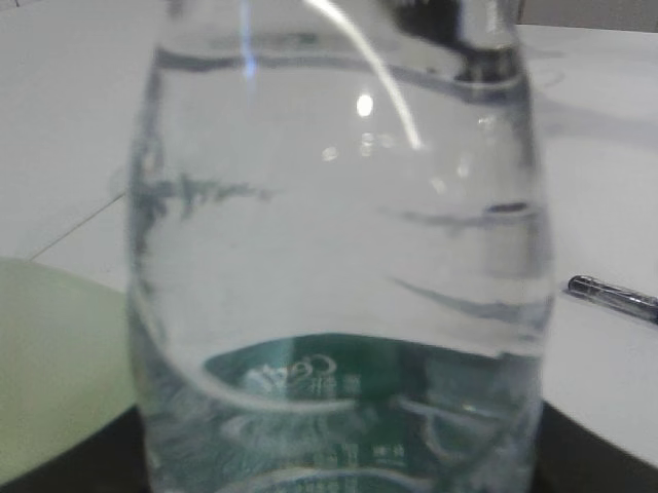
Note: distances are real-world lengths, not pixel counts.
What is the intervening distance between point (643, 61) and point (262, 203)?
490 mm

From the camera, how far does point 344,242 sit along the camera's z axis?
0.257m

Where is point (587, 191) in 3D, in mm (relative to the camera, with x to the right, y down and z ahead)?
(168, -25, 333)

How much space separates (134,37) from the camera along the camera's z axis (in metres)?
0.671

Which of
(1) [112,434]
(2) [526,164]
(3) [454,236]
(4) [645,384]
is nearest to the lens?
(1) [112,434]

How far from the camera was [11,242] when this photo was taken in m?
0.301

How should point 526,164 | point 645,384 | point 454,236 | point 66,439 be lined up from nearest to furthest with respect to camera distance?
point 66,439 → point 645,384 → point 454,236 → point 526,164

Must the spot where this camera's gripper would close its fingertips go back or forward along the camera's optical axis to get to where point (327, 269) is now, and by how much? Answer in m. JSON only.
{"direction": "forward", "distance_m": 0.120}

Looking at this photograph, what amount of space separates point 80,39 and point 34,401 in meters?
0.613

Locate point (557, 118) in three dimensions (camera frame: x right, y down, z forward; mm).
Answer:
(192, -94, 429)

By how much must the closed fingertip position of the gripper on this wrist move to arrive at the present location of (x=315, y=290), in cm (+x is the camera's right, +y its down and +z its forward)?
(-0.9, -0.4, 10.9)

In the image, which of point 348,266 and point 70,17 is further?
point 70,17

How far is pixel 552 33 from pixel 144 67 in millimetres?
499

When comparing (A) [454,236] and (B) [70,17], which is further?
(B) [70,17]

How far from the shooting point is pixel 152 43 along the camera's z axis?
2.105 ft

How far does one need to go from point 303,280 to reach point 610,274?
16.1 centimetres

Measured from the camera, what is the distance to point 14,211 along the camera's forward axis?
0.330 metres

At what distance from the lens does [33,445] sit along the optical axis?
0.599 feet

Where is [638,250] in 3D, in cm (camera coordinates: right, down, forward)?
(17.0, 1.1, 28.1)

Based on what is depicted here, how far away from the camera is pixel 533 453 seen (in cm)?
7.0

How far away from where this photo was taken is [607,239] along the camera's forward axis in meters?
0.290

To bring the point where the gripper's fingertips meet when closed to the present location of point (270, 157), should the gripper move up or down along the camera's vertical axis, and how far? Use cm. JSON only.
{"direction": "up", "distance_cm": 7.6}

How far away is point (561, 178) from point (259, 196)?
20.8 centimetres

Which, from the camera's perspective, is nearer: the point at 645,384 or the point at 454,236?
the point at 645,384

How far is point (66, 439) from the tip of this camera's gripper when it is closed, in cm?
12.2

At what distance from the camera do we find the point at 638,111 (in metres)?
0.438

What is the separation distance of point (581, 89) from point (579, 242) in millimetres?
261
